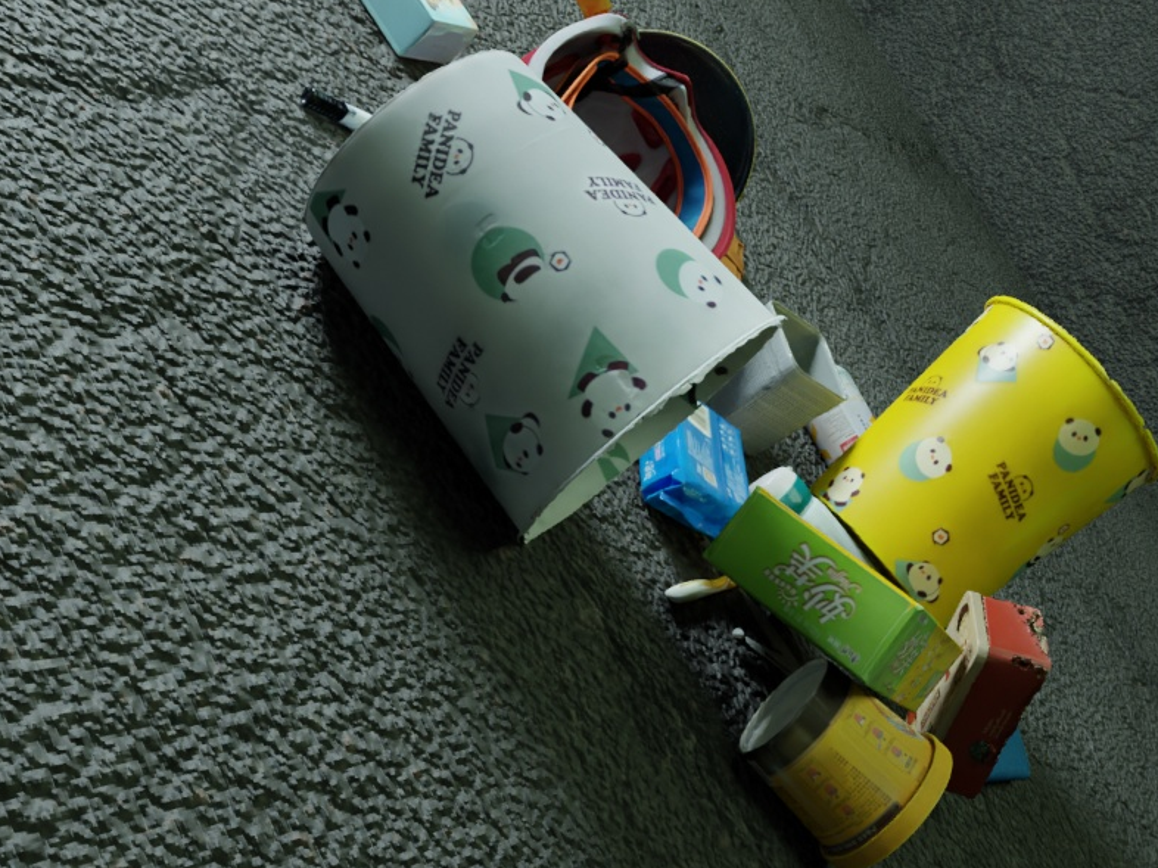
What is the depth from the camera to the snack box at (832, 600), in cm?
103.7
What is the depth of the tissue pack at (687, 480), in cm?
111.6
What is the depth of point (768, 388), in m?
1.213
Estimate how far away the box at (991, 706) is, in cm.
115.1
